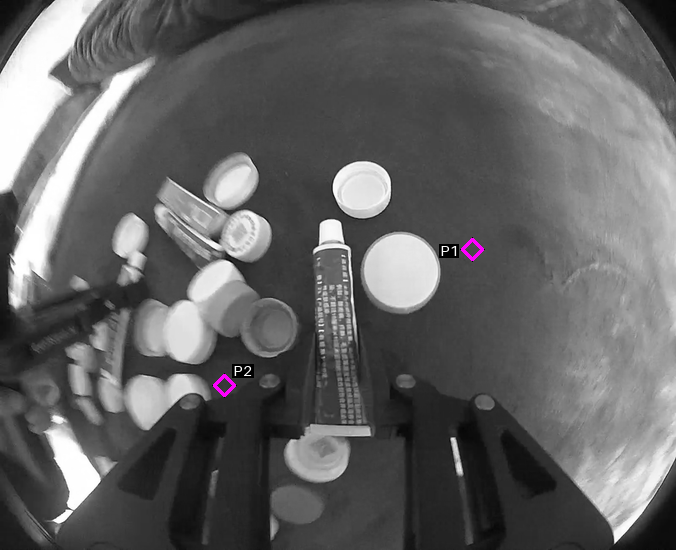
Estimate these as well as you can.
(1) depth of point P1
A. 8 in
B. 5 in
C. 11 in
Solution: B.
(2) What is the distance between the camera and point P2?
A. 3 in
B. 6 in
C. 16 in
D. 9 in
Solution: B.
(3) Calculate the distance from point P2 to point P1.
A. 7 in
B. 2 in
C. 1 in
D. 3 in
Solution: A.
